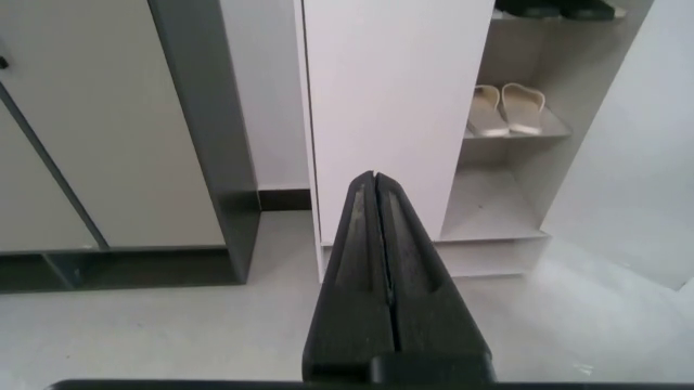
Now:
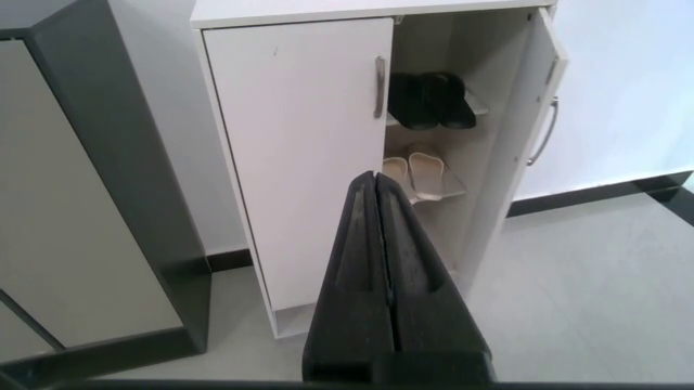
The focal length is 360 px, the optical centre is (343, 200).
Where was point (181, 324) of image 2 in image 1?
[224, 243]
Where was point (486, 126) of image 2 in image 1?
[619, 33]
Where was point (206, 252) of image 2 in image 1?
[259, 187]
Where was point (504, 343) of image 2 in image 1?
[594, 334]
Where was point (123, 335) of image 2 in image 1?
[164, 244]
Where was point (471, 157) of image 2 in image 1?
[586, 84]
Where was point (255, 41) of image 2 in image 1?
out of view
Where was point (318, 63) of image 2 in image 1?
out of view
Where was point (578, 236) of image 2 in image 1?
out of view
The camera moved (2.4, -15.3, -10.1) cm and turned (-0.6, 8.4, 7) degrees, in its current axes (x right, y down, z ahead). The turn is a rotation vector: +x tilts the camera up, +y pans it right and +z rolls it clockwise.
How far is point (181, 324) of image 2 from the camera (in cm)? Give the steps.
Match in image 1: (224, 243)
Lens distortion: small
Corrected for the turn = (224, 243) rotated by (0.6, -8.4, -7) degrees = (169, 260)
Shift in y = 260 - 324 = -64 px
Pixels from centre = 260 - 200 = 60 px
Depth = (focal length * move down - pixels from centre * move ahead) / shift = (360 * (-15.3) - 60 * (-10.1)) / (-64) = (-5508 - (-606)) / (-64) = -4902 / (-64) = 76.6 cm
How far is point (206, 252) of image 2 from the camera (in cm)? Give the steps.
Match in image 1: (259, 187)
Lens distortion: small
Corrected for the turn = (259, 187) rotated by (0.6, -8.4, -7) degrees = (200, 197)
Shift in y = 197 - 252 = -55 px
Pixels from centre = 197 - 200 = -3 px
Depth = (focal length * move down - pixels from centre * move ahead) / shift = (360 * (-15.3) - (-3) * (-10.1)) / (-55) = (-5508 - 30.3) / (-55) = -5538.3 / (-55) = 100.7 cm
